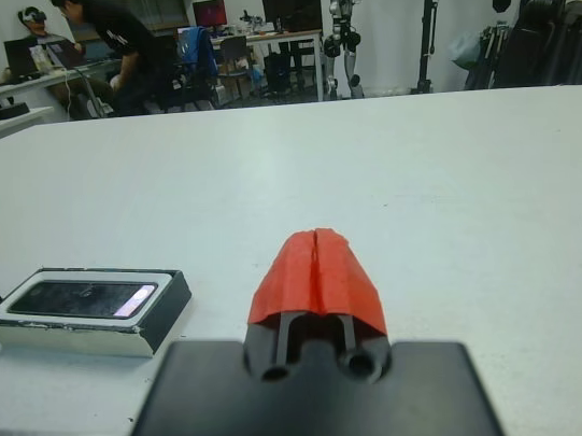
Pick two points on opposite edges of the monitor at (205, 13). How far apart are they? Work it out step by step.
Actual span ~ 32.1 cm
Edges: (195, 15), (225, 11)
Apparent span = sqrt((225 - 195)**2 + (15 - 11)**2) = 30 px
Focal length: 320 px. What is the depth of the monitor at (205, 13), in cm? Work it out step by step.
Distance from the camera = focal length * actual span / apparent span = 320 * 32.1 / 30 = 342.4 cm
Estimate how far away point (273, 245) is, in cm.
24.8
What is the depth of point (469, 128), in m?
0.46
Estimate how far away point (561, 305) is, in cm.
17.2
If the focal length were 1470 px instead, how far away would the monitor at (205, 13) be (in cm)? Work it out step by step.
Distance from the camera = focal length * actual span / apparent span = 1470 * 32.1 / 30 = 1572.9 cm
